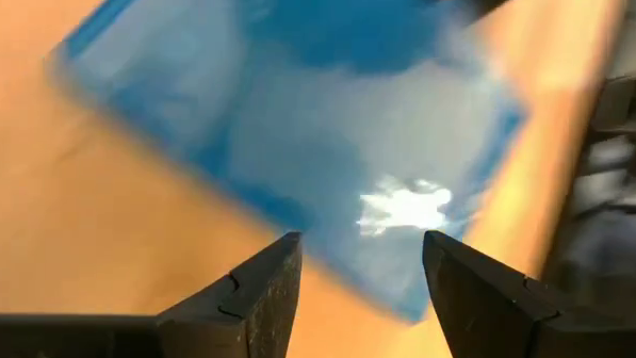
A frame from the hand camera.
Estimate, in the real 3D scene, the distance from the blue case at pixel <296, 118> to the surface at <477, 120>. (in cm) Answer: 12.4
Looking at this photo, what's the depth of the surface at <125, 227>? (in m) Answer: 0.110
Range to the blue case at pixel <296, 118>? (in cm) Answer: 14.1
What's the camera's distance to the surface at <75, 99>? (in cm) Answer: 10.1
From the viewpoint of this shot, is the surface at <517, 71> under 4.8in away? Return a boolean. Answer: false
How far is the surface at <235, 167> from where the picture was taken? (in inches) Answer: 5.1
